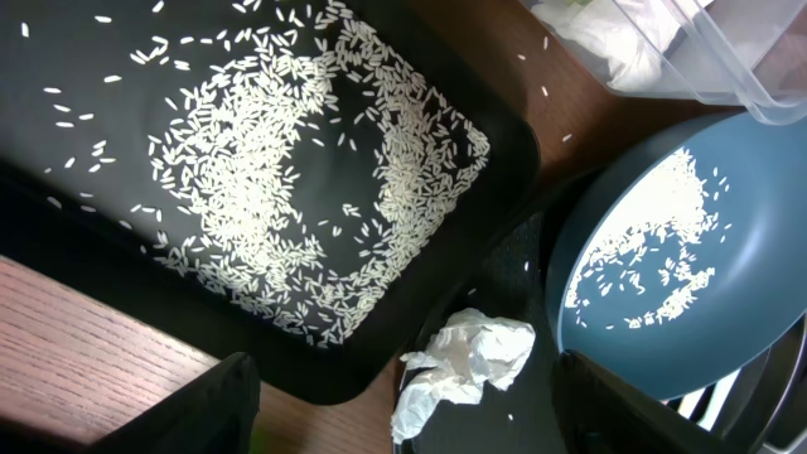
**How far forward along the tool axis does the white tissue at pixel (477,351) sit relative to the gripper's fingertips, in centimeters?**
11.4 cm

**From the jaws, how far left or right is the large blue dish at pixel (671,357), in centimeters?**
right: 19.7 cm

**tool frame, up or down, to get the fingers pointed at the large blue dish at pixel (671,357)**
down

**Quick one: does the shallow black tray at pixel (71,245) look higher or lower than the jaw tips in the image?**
higher

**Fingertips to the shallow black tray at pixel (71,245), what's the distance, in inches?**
7.5 in

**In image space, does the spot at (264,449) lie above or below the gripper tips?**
below

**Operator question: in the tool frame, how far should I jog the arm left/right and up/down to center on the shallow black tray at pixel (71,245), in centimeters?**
left: 16.0 cm, down: 2.0 cm

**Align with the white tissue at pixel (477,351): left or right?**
right

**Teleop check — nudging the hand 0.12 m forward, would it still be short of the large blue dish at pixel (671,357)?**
yes

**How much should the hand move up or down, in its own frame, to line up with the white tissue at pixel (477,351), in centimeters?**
down: 9.8 cm

